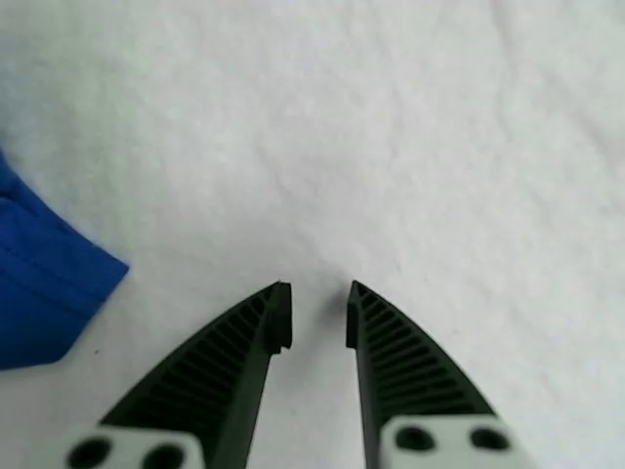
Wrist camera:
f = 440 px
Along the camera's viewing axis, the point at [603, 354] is 13.1 centimeters out.
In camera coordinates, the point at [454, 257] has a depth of 13.3 centimeters.
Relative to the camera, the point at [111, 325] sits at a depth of 14.5 centimeters.
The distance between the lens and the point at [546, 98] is 12.4 centimeters.
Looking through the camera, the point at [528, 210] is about 12.6 centimeters away.
